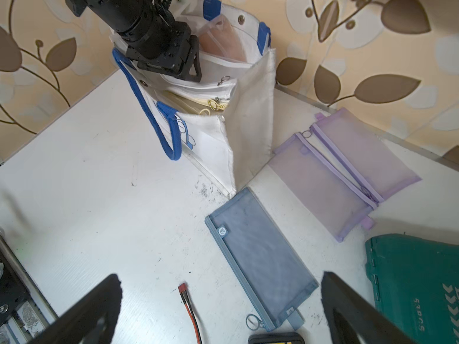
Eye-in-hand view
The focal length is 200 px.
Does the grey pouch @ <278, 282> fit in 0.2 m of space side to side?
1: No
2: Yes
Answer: 2
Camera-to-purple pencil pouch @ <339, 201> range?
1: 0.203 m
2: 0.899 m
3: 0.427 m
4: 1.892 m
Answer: 3
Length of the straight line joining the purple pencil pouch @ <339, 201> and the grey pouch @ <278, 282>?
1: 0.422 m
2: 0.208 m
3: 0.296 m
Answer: 2
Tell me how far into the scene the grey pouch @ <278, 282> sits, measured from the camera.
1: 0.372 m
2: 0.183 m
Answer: 1
